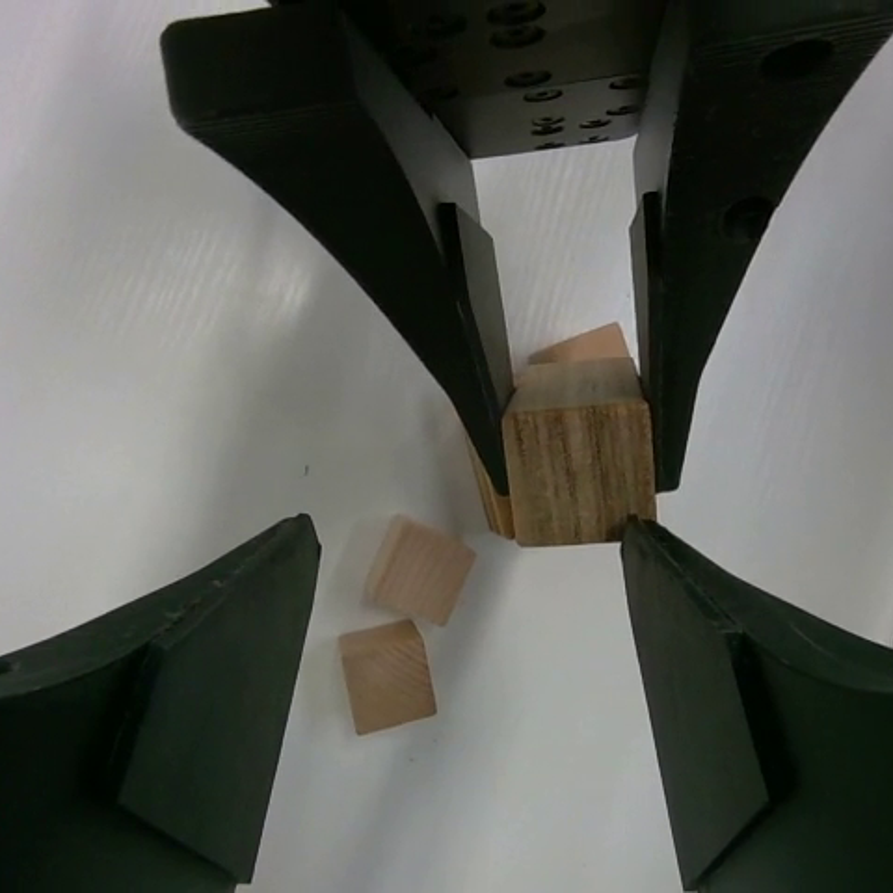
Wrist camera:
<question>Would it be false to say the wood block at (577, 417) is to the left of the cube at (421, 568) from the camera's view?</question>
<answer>Yes.</answer>
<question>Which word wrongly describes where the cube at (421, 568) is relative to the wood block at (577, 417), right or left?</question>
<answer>Right.</answer>
